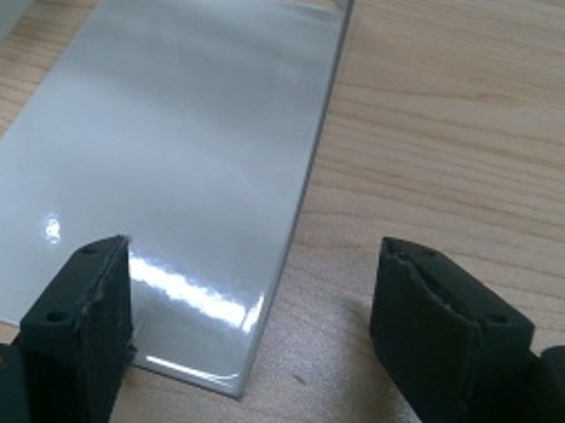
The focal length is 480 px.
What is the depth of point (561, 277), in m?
0.115
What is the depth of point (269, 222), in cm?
12.2
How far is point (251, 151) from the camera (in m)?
0.134
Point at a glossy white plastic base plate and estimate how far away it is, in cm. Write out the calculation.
Location: (153, 149)
Opposite edges: (23, 111), (300, 198)
Size in pixels = √((300 − 23)² + (198 − 111)²) = 290 px
Real size ≈ 8.5 cm
Depth = focal length × real size ÷ size in pixels = 480 × 8.5 ÷ 290 = 14.1 cm
